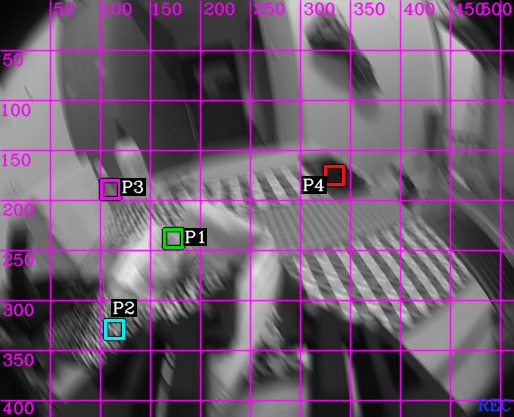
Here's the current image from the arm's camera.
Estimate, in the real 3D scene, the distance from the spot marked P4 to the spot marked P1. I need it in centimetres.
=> 29cm
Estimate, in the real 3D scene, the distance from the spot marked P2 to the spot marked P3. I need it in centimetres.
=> 37cm
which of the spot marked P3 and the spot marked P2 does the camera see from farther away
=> the spot marked P3
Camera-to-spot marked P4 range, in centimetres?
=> 34cm
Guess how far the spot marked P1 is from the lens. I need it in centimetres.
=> 23cm
